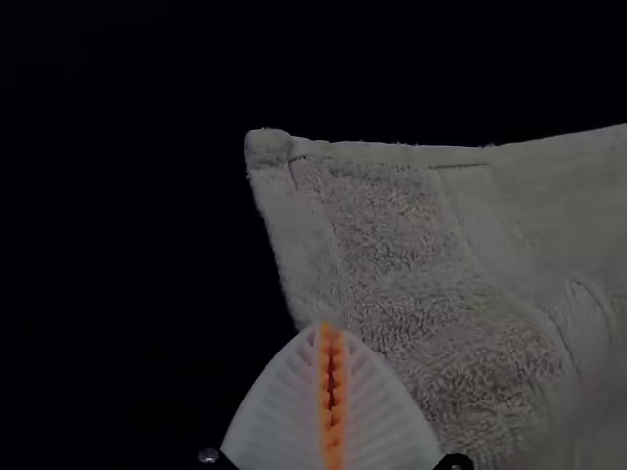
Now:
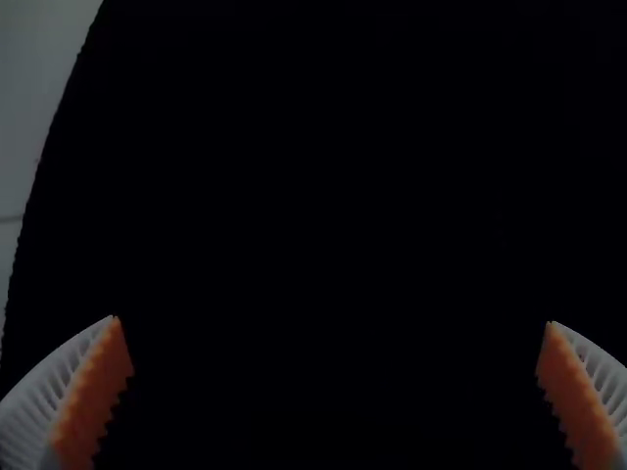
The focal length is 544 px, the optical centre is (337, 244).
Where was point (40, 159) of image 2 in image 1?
out of view
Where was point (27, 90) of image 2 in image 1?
out of view
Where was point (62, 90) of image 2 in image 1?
out of view
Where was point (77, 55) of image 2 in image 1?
out of view
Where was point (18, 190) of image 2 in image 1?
out of view
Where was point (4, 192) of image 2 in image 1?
out of view
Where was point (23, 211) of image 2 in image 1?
out of view
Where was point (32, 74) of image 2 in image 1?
out of view
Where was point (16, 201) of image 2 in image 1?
out of view
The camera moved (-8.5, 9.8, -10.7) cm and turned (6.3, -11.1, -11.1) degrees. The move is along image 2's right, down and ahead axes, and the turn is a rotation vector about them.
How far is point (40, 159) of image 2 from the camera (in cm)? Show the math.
Match in image 1: out of view, so can't triangulate
Depth: about 27.7 cm
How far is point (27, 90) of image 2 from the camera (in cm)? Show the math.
Match in image 1: out of view, so can't triangulate
Depth: about 32.6 cm
